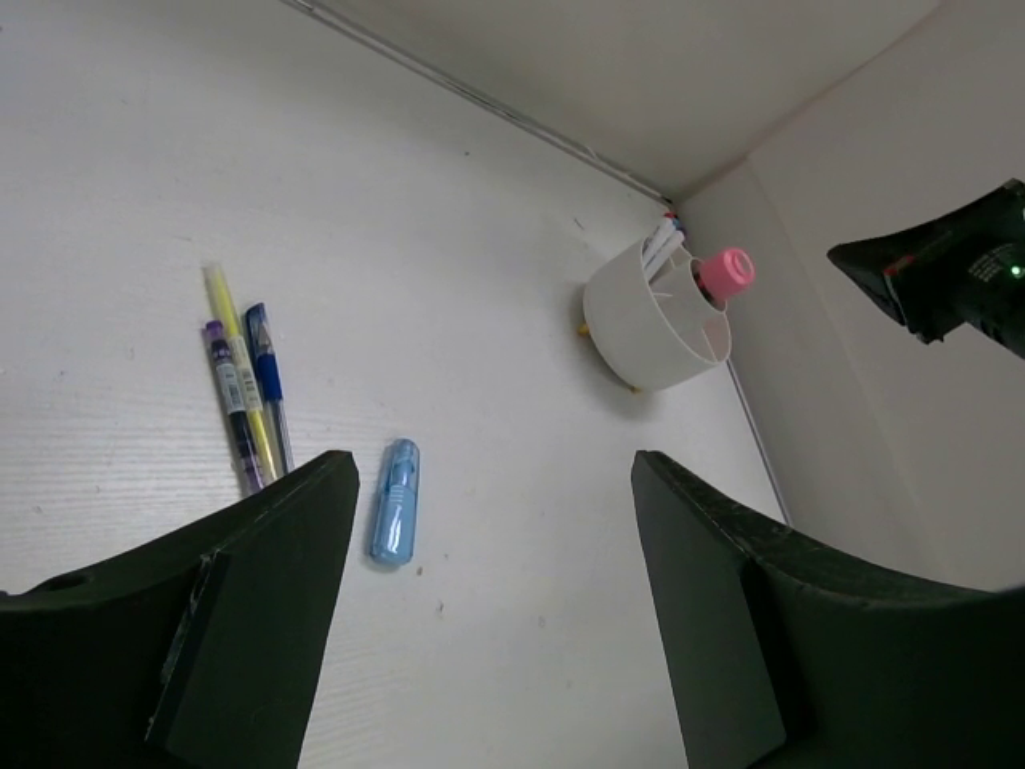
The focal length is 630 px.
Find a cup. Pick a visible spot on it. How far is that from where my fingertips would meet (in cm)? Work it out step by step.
Where the fingertips would meet: pixel (492, 462), depth ≈ 14.9 cm
Cup: pixel (649, 321), depth ≈ 57.8 cm
Ahead = object depth - fingertip depth = 57.8 - 14.9 = 42.9 cm
Right of the fingertips ≈ 12.8 cm
Down from the fingertips ≈ -8.3 cm
Total distance = √(ahead² + right² + down²) = √(42.9² + 12.8² + (-8.3)²) = 45.5 cm
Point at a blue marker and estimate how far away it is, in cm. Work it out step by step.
Location: (396, 502)
Edge pixels: (390, 566), (402, 437)
Apparent span = √((402 - 390)² + (566 - 437)²) = 130 px
Physical span ≈ 8.7 cm
Depth = focal length · physical span / apparent span = 630 · 8.7 / 130 = 42.2 cm
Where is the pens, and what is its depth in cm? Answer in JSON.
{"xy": [249, 393], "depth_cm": 35.7}
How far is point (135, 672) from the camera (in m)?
0.064
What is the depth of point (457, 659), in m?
0.391
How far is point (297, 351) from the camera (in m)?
0.400
